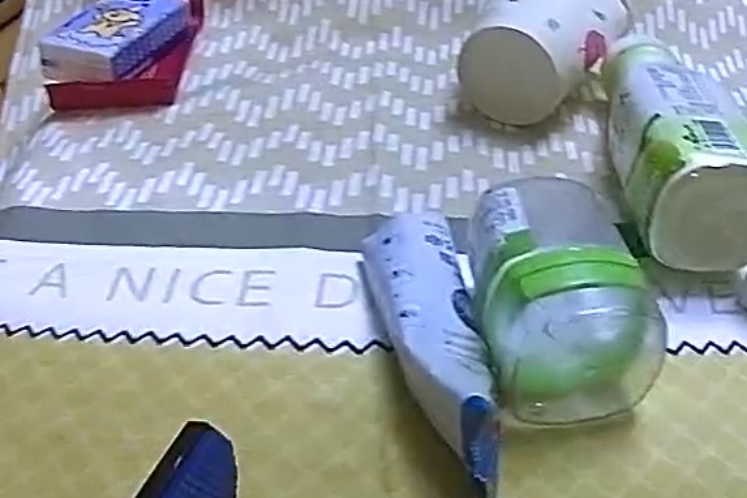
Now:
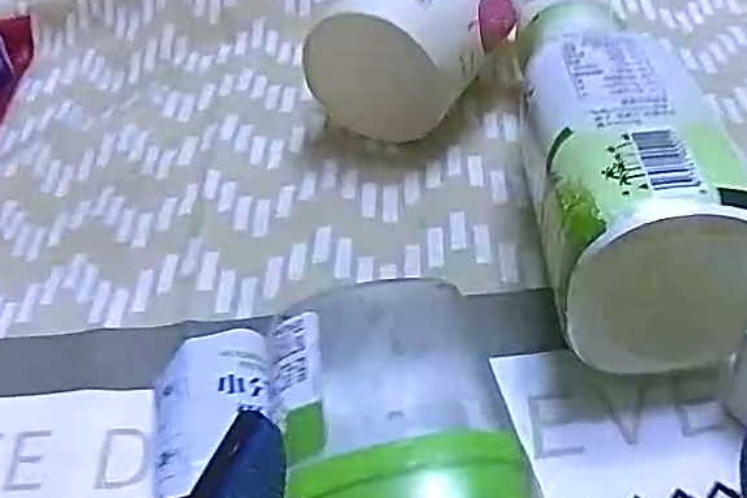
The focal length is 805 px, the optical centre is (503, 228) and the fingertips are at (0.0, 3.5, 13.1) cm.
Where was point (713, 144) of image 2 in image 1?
out of view
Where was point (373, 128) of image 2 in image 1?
[501, 111]
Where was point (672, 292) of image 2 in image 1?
[716, 216]
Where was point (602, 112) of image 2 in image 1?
[679, 107]
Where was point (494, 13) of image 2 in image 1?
[593, 45]
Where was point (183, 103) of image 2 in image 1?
[345, 76]
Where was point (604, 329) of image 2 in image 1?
[672, 237]
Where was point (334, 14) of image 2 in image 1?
[489, 27]
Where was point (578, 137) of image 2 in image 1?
[664, 119]
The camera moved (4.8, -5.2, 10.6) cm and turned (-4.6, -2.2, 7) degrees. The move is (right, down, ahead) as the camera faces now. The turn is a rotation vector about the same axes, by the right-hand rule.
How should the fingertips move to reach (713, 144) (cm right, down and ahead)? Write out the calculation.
Same point in image 1: out of view, so can't triangulate
Depth by eye ≈ 18.2 cm
Right of the camera ≈ 4.9 cm
Down from the camera ≈ -2.0 cm
From the fingertips = (right, down, depth) - fingertips = (4.9, -2.0, 18.2) - (0.0, 3.5, 13.1) = (4.9, -5.5, 5.1) cm
Is that point where the fingertips would close? no
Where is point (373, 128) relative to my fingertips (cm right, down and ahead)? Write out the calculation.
Same point in image 1: (501, 111)
Lens distortion: small
Corrected for the turn = (501, 111) rotated by (4.6, 2.2, -7) degrees = (514, 43)
Parallax in x = 514 - 373 = 141 px
Pixels from centre = 514 - 503 = 11 px
Depth = (focal length × move right - pixels from centre × move ahead) / parallax = (805 × 4.8 - 11 × 10.6) / 141 = (3864 - 116.6) / 141 = 3747.4 / 141 = 26.6 cm
Right of the camera = (x - centre x) × depth / focal length = (373 - 503) × 26.6 / 805 = -4.3 cm
Down from the camera = (y - centre y) × depth / focal length = (128 - 228) × 26.6 / 805 = -3.3 cm
From the fingertips = (right, down, depth) - fingertips = (-4.3, -3.3, 26.6) - (0.0, 3.5, 13.1) = (-4.3, -6.8, 13.5) cm
Is that point where the fingertips would close? no
